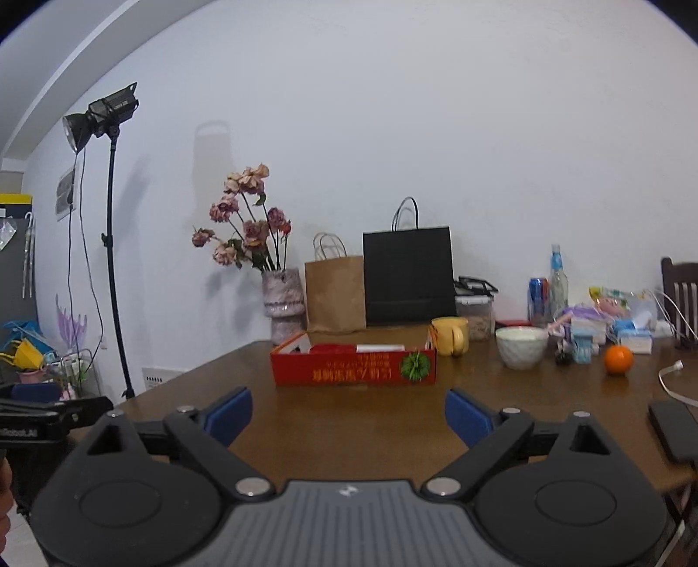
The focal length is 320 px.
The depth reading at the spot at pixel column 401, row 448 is 0.38 m.
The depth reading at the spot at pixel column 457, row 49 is 0.82 m.
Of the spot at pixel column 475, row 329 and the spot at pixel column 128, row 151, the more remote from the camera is the spot at pixel column 128, row 151.
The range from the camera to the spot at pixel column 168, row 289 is 1.29 m.
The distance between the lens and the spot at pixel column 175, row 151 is 1.18 m.
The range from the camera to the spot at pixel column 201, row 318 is 1.26 m.
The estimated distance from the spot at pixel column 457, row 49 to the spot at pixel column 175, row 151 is 1.25 m.
